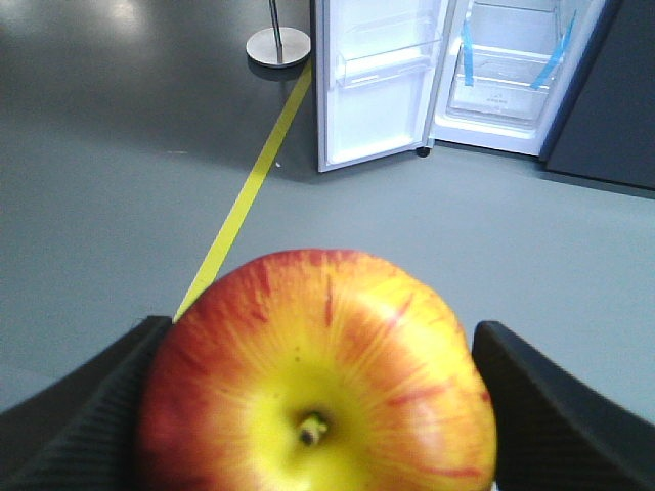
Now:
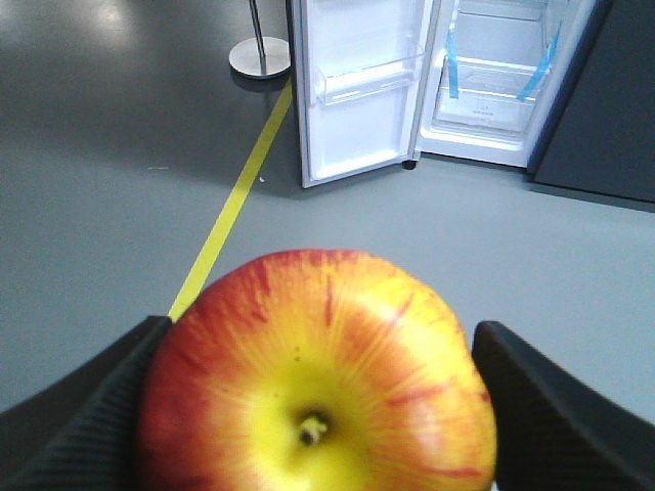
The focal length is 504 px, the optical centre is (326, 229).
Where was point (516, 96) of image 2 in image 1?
[529, 84]
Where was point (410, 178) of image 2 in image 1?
[424, 165]
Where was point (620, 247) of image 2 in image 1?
[630, 233]
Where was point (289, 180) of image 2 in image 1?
[304, 165]
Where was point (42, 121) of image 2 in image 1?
[64, 106]
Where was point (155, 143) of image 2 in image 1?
[174, 128]
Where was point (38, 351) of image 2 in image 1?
[63, 323]
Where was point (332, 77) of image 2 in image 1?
[352, 60]
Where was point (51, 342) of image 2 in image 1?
[76, 315]
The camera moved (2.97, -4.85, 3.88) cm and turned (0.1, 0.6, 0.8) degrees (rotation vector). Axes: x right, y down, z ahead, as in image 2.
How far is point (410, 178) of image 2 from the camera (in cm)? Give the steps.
In image 1: (424, 165)
Lens distortion: small
With the camera's turn undone = (424, 165) rotated by (-0.1, -0.6, -0.8) degrees = (418, 165)
Parallax in y = 165 - 178 = -13 px
Pixels from centre = 165 - 229 = -64 px
Depth = (focal length * move down - pixels from centre * move ahead) / parallax = (504 * (-4.85) - (-64) * 3.88) / (-13) = (-2444.4 - (-248.32)) / (-13) = -2196.08 / (-13) = 168.9 cm
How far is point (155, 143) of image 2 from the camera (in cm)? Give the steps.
In image 1: (174, 128)
Lens distortion: small
With the camera's turn undone = (174, 128) rotated by (-0.1, -0.6, -0.8) degrees = (167, 131)
Parallax in x = 167 - 155 = 12 px
Pixels from centre = 167 - 326 = -159 px
Depth = (focal length * move right - pixels from centre * move ahead) / parallax = (504 * 2.97 - (-159) * 3.88) / 12 = (1496.88 - (-616.92)) / 12 = 2113.8 / 12 = 176.2 cm
